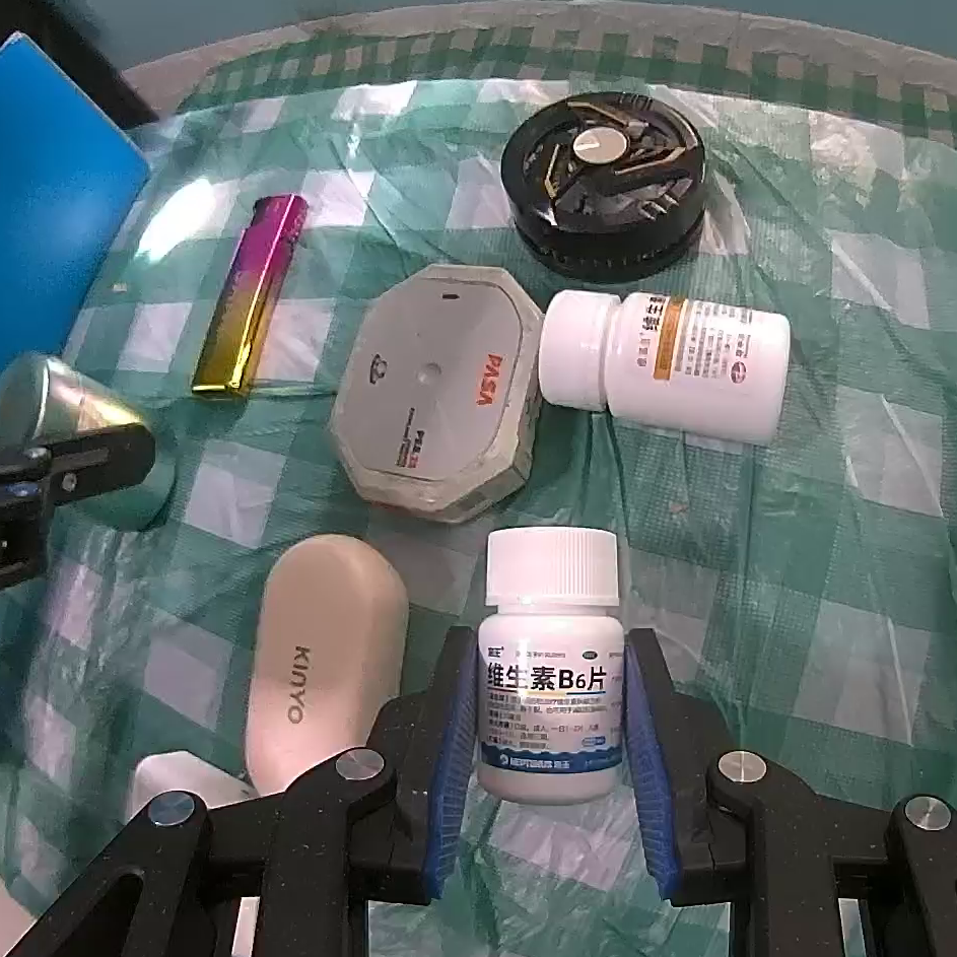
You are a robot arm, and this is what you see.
Input: If the robot picked up the white vitamin bottle at [683, 363] and carried it over to the white pill bottle at [553, 642], would it move up or down in the image?
Output: Down
Input: Is the white vitamin bottle at [683, 363] narrow enough to be grasped by fingers that can open only to 0.015 metres?
Output: No
Input: Holding the camera still, in which sideways direction must the white vitamin bottle at [683, 363] be moved to be centred in the image?
Output: Left
Input: In this gripper camera view, is the white pill bottle at [553, 642] narrow enough to fit between fingers that open to 0.01 metres?
Output: No
